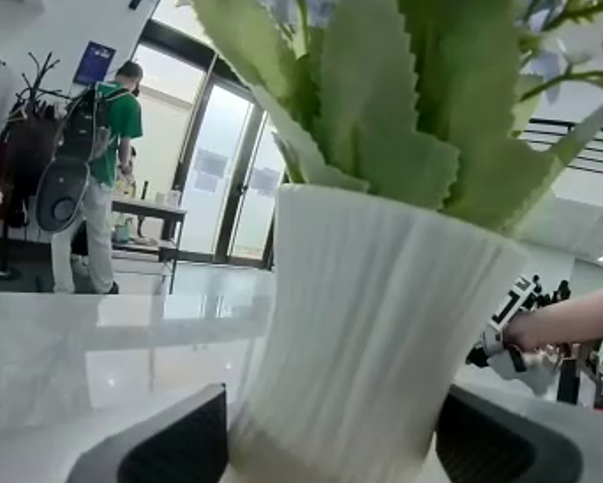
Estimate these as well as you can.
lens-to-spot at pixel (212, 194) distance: 3.4 m
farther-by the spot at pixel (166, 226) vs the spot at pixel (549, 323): 2.9 m
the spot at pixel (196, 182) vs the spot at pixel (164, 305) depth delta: 2.8 m
